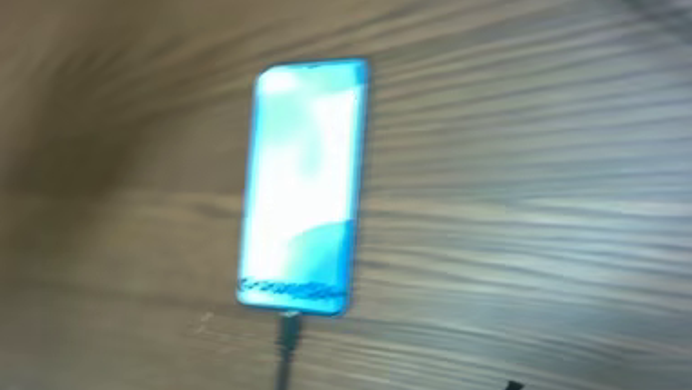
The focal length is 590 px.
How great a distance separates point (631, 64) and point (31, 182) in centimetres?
44.7

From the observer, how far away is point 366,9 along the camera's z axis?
38.5 cm

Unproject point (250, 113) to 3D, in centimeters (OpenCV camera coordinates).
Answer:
(-6.7, -5.6, 40.5)

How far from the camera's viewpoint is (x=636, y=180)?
0.315 metres

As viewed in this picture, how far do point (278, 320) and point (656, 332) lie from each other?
20.7 centimetres

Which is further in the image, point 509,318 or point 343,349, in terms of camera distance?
point 343,349

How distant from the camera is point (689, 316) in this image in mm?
298

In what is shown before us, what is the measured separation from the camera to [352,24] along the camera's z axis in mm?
386

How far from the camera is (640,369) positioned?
30.1cm

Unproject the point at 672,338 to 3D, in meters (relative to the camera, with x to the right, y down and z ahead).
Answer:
(0.154, 0.069, 0.299)

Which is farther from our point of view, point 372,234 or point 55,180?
point 55,180

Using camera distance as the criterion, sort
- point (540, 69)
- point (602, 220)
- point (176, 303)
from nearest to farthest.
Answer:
point (602, 220) → point (540, 69) → point (176, 303)

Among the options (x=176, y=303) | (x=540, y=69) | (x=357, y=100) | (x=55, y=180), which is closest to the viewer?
(x=540, y=69)

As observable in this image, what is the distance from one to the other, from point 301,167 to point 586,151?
0.161 m

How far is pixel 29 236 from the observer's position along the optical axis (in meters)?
0.471

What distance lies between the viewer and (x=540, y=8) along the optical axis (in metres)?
0.345

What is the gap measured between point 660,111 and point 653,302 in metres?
0.094

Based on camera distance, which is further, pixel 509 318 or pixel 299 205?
pixel 299 205

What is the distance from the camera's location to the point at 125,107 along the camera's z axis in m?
0.449

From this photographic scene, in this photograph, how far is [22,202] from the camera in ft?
1.576

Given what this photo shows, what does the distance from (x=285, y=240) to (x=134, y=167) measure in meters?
0.148

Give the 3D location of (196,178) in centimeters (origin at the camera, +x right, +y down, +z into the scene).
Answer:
(-10.8, -1.2, 41.5)

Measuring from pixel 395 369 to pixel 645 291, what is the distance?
0.440 ft
